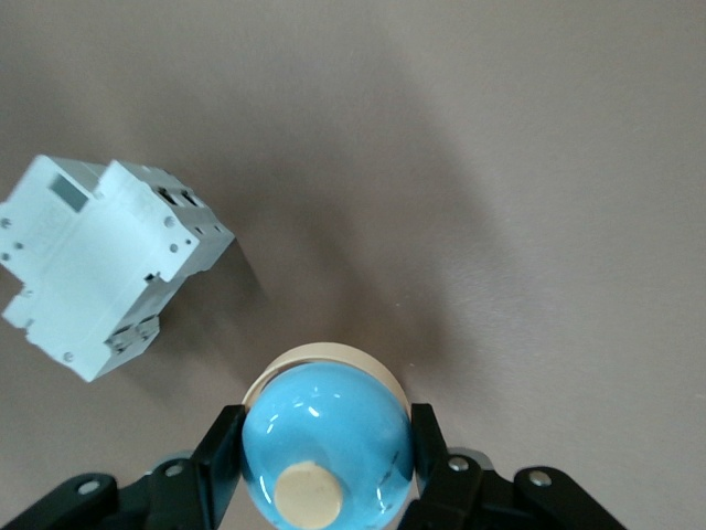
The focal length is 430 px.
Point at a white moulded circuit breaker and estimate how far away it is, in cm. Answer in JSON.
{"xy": [106, 265], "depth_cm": 15.5}
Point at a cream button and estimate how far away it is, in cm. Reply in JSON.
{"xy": [309, 495], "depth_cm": 11.7}
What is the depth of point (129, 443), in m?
0.202
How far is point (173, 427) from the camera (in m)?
0.199
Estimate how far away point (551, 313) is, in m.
0.178
